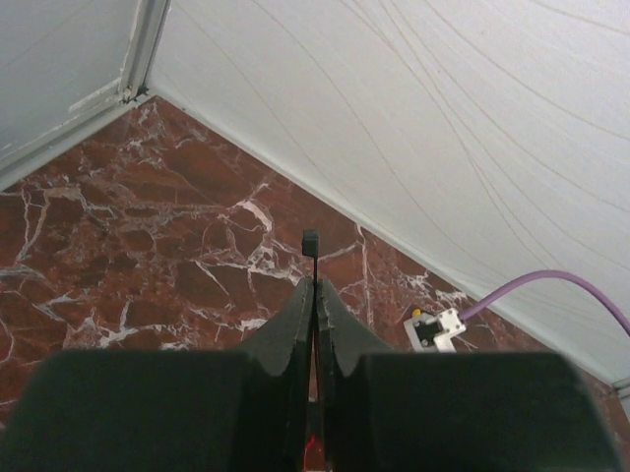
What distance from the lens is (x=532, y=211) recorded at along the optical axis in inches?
25.12

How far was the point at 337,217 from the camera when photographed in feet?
2.20

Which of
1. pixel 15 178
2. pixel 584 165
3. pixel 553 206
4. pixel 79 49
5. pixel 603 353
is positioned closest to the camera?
pixel 15 178

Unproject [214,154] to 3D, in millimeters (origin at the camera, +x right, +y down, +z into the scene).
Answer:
(-159, -128, 598)

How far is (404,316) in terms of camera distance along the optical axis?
23.77 inches

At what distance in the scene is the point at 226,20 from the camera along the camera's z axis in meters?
0.55

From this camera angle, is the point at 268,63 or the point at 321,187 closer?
the point at 268,63

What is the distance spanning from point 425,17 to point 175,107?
39.7cm

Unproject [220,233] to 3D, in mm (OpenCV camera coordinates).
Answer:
(-126, -5, 509)

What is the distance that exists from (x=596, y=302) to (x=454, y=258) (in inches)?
11.20

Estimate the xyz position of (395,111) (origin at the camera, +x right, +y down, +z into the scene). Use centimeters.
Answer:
(12.0, -19.1, 58.4)

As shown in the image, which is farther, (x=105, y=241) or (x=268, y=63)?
(x=268, y=63)

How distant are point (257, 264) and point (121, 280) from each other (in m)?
0.17

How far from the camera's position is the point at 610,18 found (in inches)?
17.89

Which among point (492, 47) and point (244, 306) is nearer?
point (244, 306)

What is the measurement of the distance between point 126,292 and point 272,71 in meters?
0.39

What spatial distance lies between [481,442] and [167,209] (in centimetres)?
50.0

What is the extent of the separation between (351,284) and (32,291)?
0.39m

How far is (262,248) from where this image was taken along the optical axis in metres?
0.53

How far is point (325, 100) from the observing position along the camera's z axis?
59.7 cm

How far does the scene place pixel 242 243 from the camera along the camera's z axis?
20.41 inches

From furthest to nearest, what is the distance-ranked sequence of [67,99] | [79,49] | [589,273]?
1. [589,273]
2. [67,99]
3. [79,49]

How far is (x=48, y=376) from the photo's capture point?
0.04 meters
